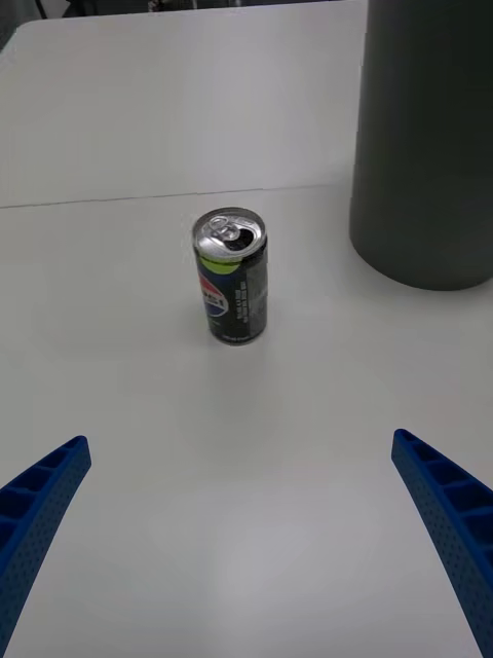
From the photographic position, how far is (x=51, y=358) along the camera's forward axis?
34.8cm

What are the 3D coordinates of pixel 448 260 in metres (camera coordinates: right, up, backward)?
(0.173, 0.060, -0.342)

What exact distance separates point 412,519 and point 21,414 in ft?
0.98

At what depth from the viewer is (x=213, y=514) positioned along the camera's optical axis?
10.63 inches

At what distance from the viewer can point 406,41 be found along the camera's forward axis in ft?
0.80

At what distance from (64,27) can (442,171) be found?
2.849ft

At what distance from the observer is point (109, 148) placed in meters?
0.54

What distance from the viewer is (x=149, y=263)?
1.344 feet

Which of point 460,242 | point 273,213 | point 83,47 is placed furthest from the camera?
point 83,47

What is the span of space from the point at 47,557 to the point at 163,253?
28.1 cm

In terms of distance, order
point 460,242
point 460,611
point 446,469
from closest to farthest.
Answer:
point 446,469, point 460,611, point 460,242

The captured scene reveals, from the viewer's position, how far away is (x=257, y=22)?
766 millimetres

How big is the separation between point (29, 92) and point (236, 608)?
764 millimetres

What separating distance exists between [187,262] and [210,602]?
0.29 meters

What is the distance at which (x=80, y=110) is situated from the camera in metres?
0.60

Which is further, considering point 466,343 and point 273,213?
point 273,213

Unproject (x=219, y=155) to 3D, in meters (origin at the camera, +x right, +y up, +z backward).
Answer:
(-0.033, 0.225, -0.517)

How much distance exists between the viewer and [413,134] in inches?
10.88

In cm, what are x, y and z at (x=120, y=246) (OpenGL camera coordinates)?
(-13.2, 9.0, -42.7)

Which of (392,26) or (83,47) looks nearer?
(392,26)

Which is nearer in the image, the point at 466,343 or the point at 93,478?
the point at 93,478

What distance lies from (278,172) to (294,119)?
126mm

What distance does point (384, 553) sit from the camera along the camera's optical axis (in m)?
0.25
